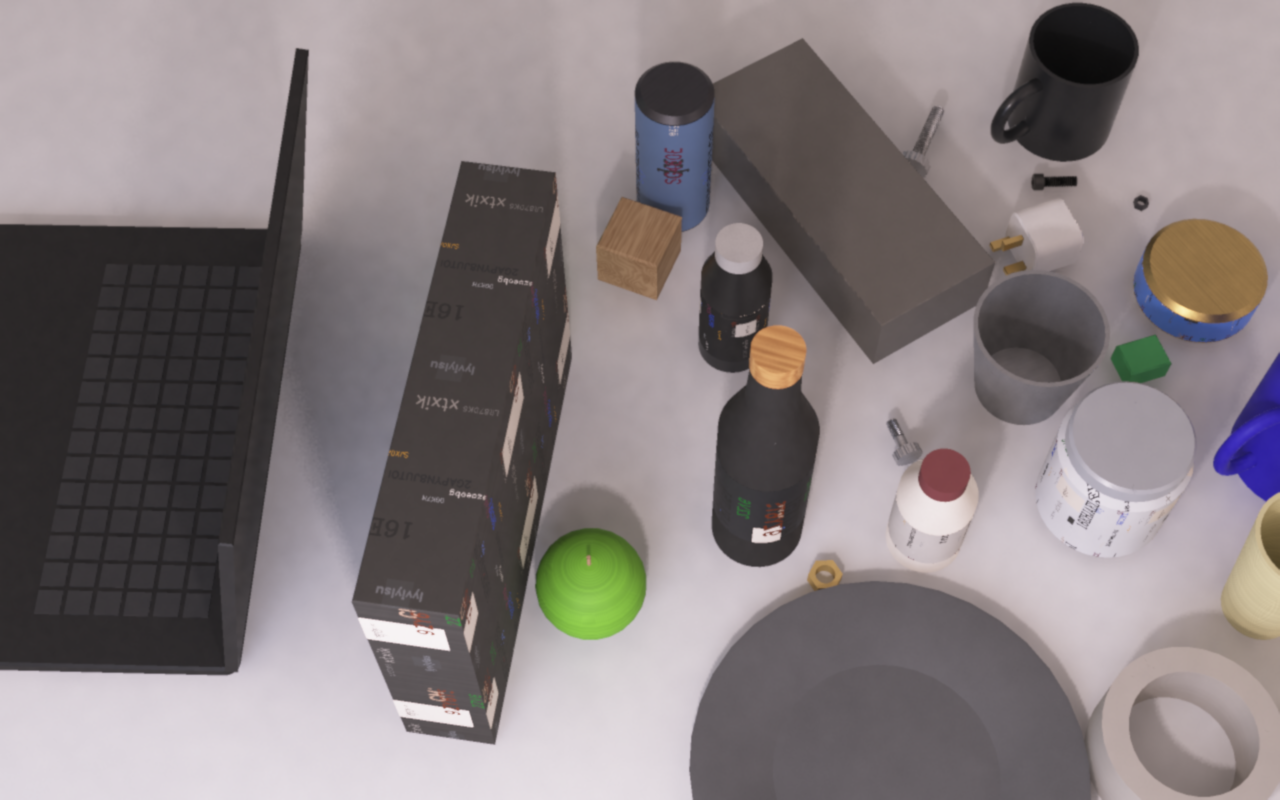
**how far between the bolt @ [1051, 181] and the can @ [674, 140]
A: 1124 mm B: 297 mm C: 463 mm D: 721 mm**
B

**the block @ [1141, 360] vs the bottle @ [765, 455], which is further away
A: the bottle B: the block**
B

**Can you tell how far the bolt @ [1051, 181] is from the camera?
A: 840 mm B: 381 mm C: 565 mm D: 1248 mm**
D

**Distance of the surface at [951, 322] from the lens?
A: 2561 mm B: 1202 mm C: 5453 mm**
B

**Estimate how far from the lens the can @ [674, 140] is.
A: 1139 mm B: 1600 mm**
A

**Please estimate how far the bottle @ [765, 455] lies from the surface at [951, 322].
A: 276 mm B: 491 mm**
A

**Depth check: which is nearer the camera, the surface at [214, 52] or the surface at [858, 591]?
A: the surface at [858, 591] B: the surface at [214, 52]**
A

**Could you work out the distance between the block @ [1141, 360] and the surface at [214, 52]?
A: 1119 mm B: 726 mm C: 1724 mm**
B

